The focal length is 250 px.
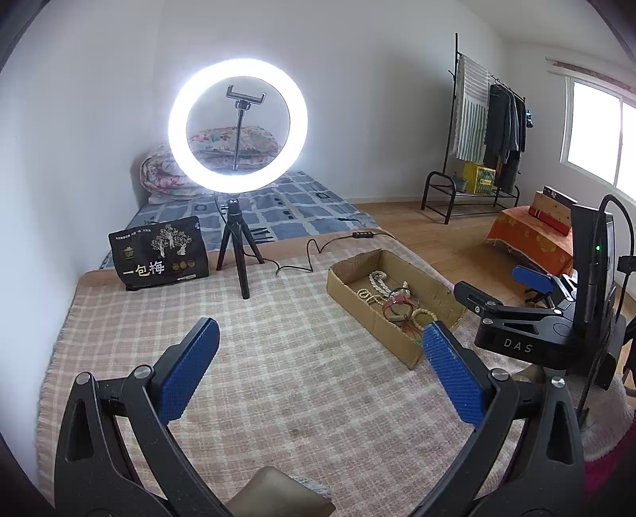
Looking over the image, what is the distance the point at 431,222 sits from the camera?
1.816 m

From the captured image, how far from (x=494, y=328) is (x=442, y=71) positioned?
256.8cm

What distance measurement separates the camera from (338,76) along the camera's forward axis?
4.786 ft

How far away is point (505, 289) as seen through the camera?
3.549 ft

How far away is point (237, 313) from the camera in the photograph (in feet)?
1.487

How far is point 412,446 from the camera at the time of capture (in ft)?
0.773

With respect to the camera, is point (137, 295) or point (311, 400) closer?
point (311, 400)

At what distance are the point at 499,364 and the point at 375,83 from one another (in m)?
1.964

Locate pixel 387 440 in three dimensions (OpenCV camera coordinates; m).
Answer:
(0.093, 0.256, 0.249)

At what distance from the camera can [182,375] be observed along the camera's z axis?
6.9cm

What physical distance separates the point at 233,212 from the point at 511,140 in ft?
7.886

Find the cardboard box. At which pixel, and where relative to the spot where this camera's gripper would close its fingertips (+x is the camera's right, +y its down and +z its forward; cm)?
(358,302), offset (7.1, 5.7, 29.7)

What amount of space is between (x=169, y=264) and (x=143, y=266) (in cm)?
6.6

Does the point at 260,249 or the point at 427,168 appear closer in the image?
the point at 260,249

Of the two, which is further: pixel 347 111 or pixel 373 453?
pixel 347 111

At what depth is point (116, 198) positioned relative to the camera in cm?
72.4

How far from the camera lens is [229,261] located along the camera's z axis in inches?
23.99

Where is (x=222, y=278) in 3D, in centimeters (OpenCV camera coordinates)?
(-22.5, 6.7, 54.4)
